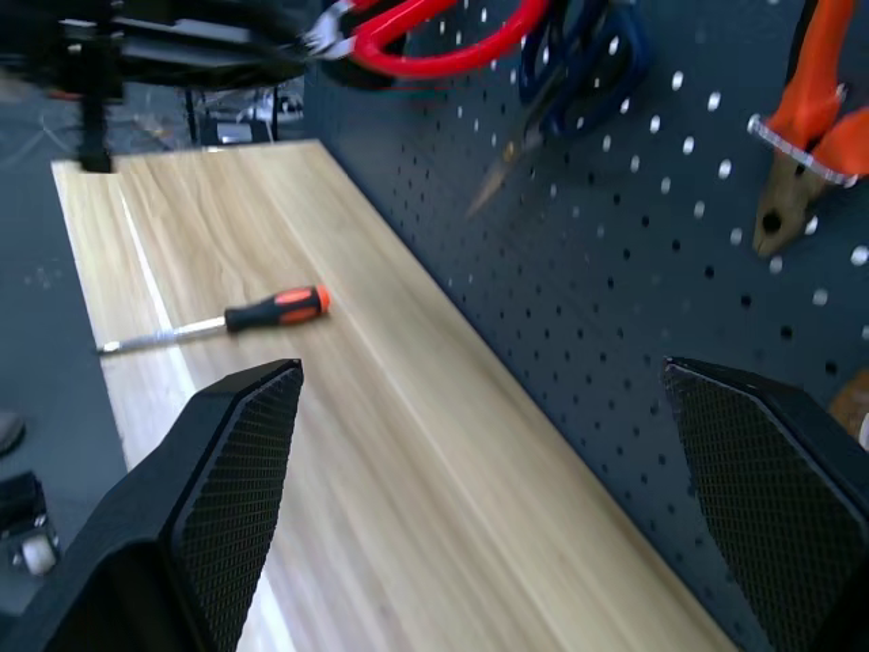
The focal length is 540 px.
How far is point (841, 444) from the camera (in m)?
0.07
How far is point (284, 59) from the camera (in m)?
0.22
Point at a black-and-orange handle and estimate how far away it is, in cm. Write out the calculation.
Location: (300, 304)
Endpoints: (226, 322), (329, 297)
Apparent size = sqrt((329 - 226)**2 + (322 - 297)**2) = 106 px
Physical size ~ 8.5 cm
Depth = focal length * physical size / apparent size = 540 * 8.5 / 106 = 43.3 cm
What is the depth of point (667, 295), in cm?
30.2
